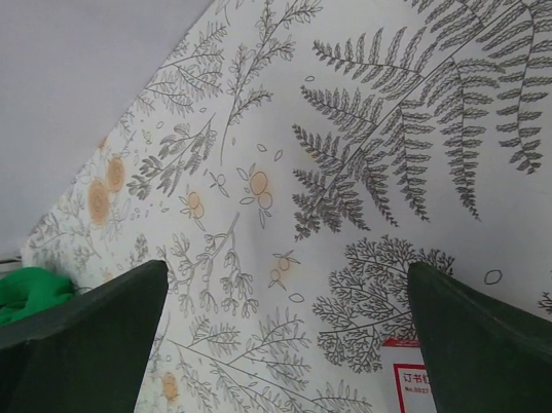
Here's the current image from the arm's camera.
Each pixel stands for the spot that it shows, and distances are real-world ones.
Query: I'm wondering how far the spot at pixel (364, 217) is from the spot at pixel (337, 13). Use a full sentence.
Result: Going straight from the spot at pixel (337, 13) to the spot at pixel (364, 217) covers 8.7 cm.
Query: which one closer to camera, the spot at pixel (536, 35) or the spot at pixel (378, 285)? Use a full sentence.
Result: Of the spot at pixel (378, 285) and the spot at pixel (536, 35), the one nearer the lens is the spot at pixel (536, 35).
Query: How far away from the viewer does the spot at pixel (364, 217) sit? Use a full sentence.
Result: Seen from the camera, the spot at pixel (364, 217) lies at a depth of 16.5 cm.
